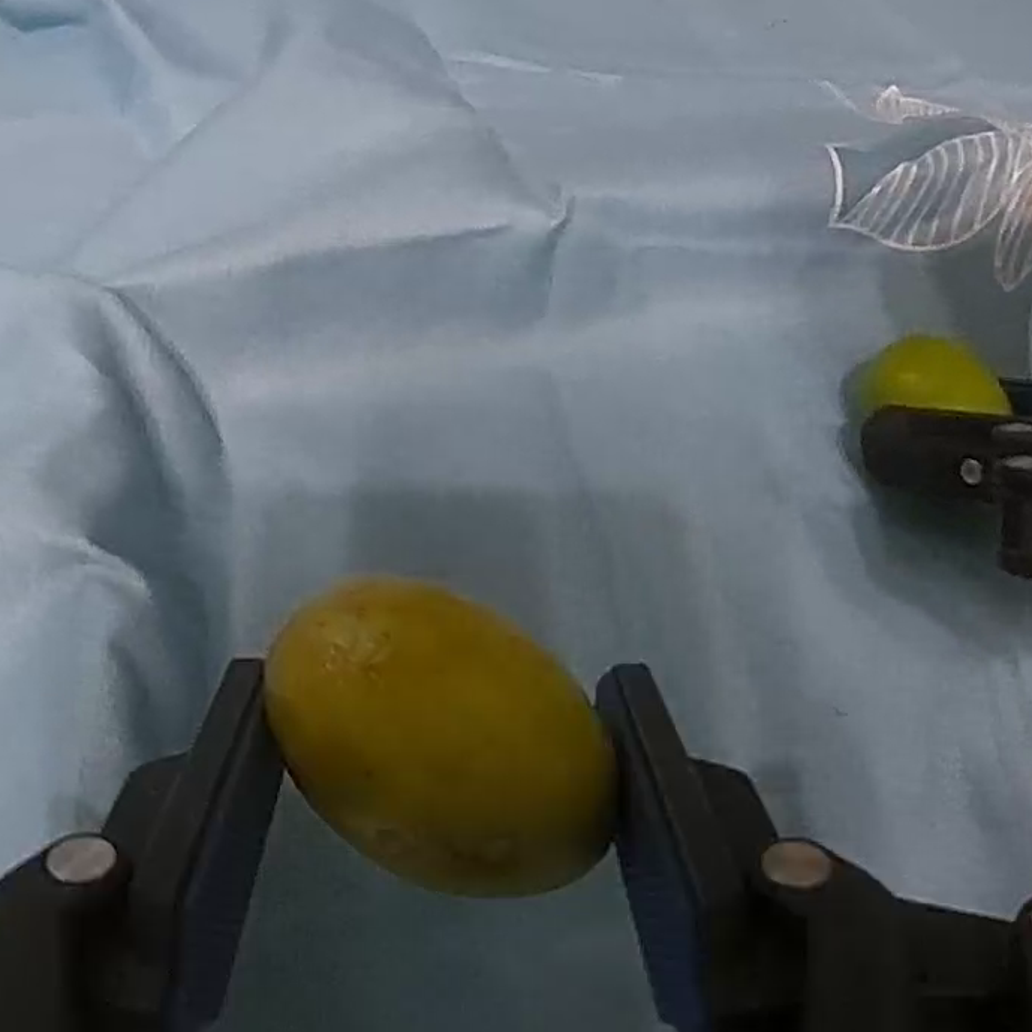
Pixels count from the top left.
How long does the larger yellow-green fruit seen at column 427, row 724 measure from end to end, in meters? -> 0.046 m
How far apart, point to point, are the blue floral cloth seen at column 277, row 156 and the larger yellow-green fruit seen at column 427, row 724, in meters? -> 0.176 m
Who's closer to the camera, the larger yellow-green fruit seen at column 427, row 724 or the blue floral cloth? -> The larger yellow-green fruit
